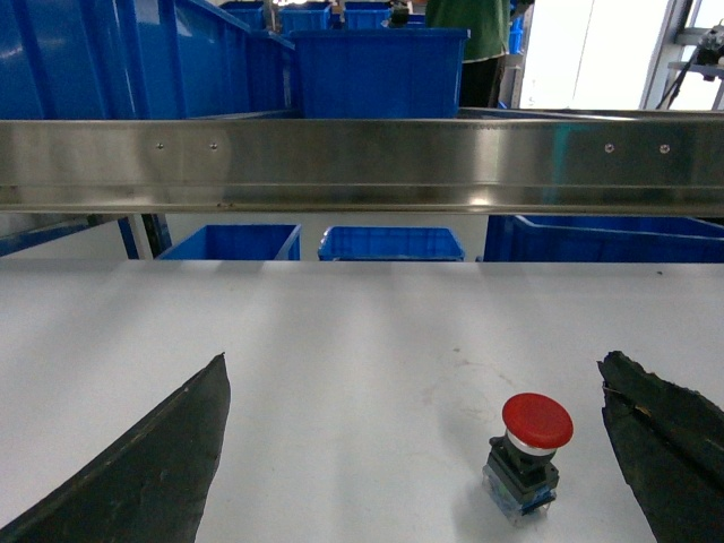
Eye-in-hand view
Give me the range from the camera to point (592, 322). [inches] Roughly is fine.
19 inches
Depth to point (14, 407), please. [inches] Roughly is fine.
15 inches
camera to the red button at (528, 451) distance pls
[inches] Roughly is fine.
10 inches
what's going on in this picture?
two dark gripper fingers reach over a white surface toward a small object with a round red top and a black body, with a metal beam and blue bins in the background.
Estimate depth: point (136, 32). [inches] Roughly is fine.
19 inches
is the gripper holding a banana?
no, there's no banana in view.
